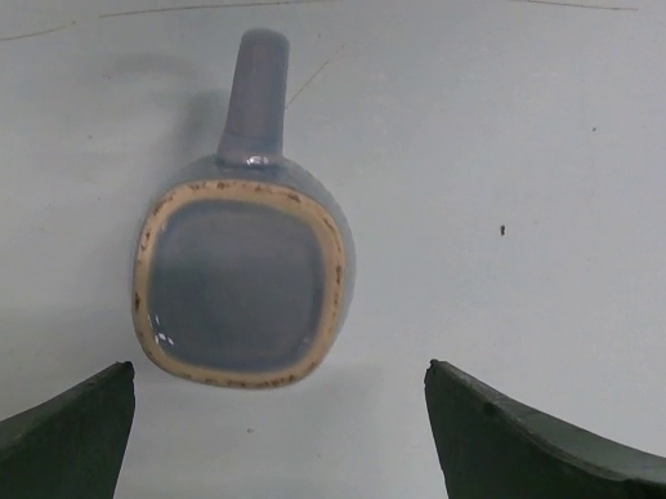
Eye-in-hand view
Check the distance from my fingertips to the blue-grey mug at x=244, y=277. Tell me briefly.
From the fingertips, the distance to the blue-grey mug at x=244, y=277 comes to 5.7 centimetres.
